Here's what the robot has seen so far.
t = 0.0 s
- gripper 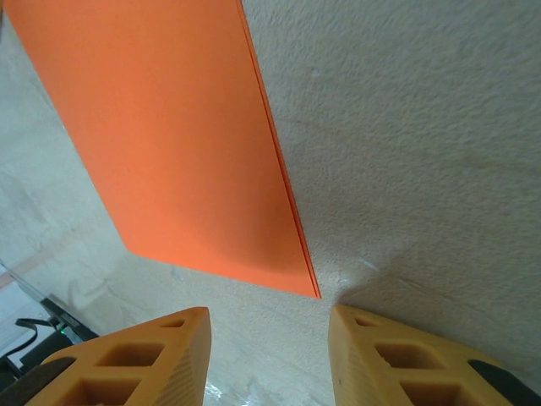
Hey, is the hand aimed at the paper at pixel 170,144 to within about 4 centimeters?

no

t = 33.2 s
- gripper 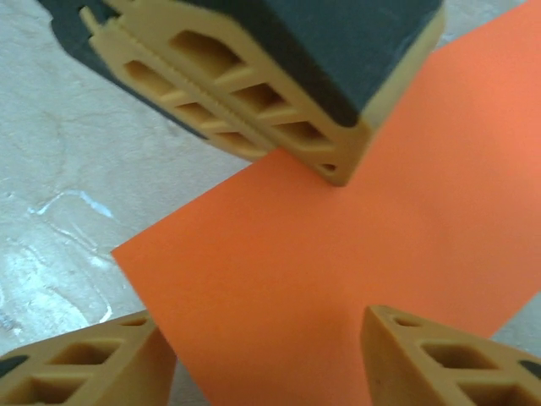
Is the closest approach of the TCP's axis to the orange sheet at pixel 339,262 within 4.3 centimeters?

yes

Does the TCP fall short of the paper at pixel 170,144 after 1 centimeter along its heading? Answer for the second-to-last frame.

yes

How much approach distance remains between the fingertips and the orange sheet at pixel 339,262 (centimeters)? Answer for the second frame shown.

0.9 centimeters

